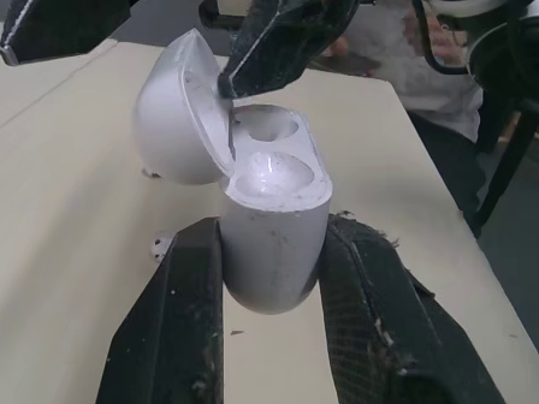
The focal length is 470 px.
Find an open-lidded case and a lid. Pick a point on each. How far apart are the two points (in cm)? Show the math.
Open-lidded case: at (254, 149), depth ≈ 8.8 cm
Lid: at (179, 112), depth ≈ 8.5 cm
Offset across the image ≈ 1.5 cm
Depth offset = 8.8 − 8.5 = 0.3 cm
Straight-line distance = √(offset across the image² + depth offset²) = √(1.5² + 0.3²) = 1.5 cm
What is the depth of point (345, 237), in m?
0.08
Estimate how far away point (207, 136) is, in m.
0.09
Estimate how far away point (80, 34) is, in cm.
12.1
